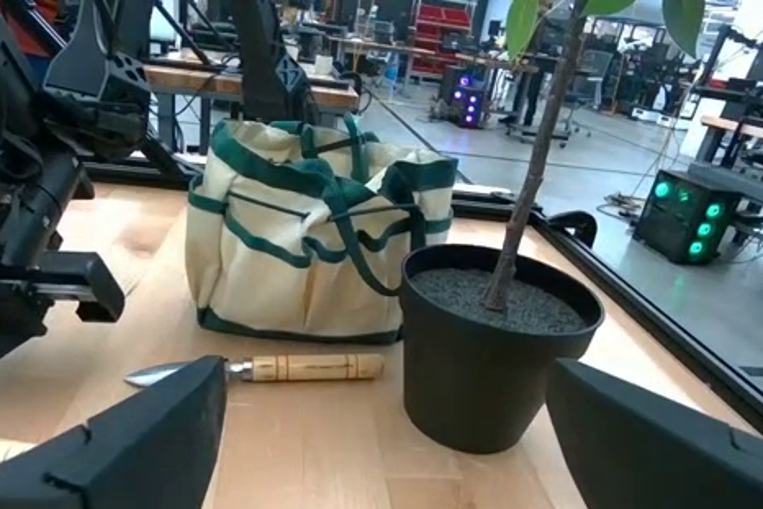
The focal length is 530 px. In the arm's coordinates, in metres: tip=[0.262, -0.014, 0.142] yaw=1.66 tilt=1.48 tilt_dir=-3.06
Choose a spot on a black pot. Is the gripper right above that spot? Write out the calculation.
Black pot: at (493, 342)
Where the gripper would land: below the image
Gap right in the image ~ 0.074 m
Gap up in the image ~ 0.145 m
Image right, in the arm's axes = (cos(yaw), sin(yaw)) = (cos(1.66), sin(1.66)) = (-0.089, 0.996)
Image up, in the arm's axes = (-sin(yaw), cos(yaw)) = (-0.996, -0.089)
Move = gap right * image right + gap up * image up = 0.074 * (-0.089, 0.996) + 0.145 * (-0.996, -0.089) = (-0.151, 0.061) m
Goal = tip + move = (0.262, -0.014) + (-0.151, 0.061) = (0.111, 0.047) m
Length of the move = sqrt((-0.151)**2 + 0.061**2) = 0.163 m
Lined up (within 0.02 m)? 0.163 >= 0.02, so no
